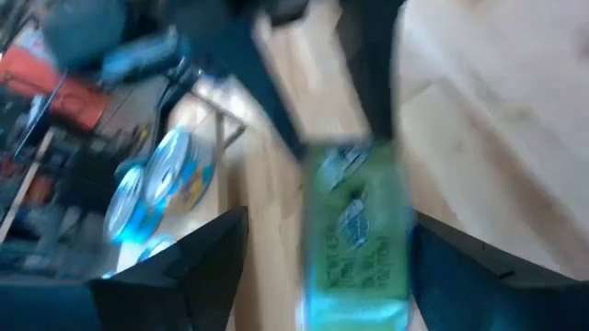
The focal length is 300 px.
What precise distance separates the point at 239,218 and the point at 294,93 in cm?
26.3

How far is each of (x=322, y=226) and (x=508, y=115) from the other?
0.15 metres

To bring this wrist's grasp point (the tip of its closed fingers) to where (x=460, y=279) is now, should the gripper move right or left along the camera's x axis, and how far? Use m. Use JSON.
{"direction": "right", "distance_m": 0.029}

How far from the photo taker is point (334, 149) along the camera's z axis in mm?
99

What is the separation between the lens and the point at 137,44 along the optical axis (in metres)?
0.12

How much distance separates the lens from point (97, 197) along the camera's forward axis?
2982 mm

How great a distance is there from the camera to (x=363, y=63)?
119 mm

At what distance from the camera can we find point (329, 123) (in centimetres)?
27.7

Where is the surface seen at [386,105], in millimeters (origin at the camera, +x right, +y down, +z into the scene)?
(37, -26, 122)

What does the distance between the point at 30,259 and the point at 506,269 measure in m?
4.05

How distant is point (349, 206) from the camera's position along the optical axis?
0.09 meters

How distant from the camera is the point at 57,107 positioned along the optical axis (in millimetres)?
3594

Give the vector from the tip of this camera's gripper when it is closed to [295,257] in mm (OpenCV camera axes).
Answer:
(-10, 53, 132)

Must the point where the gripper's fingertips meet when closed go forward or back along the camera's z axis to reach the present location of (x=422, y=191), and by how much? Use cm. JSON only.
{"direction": "forward", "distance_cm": 8.3}

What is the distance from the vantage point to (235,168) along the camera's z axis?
14.03 inches

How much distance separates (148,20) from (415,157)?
174 mm

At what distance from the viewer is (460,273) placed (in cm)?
6.9

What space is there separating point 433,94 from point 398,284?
170mm

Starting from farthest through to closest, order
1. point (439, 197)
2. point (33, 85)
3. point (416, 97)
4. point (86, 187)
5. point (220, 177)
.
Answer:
point (33, 85) > point (86, 187) > point (220, 177) > point (416, 97) > point (439, 197)

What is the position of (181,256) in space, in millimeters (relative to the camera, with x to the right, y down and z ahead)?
(-25, 20, 66)

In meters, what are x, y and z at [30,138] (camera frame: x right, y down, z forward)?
(-2.914, -0.330, 3.240)

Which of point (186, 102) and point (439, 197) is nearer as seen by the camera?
point (439, 197)

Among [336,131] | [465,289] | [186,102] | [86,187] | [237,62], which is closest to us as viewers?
[465,289]

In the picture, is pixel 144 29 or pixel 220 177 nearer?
pixel 144 29

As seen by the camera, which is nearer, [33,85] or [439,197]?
[439,197]

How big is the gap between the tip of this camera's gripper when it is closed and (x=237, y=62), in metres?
0.07

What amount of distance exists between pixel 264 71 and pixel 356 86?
45 mm
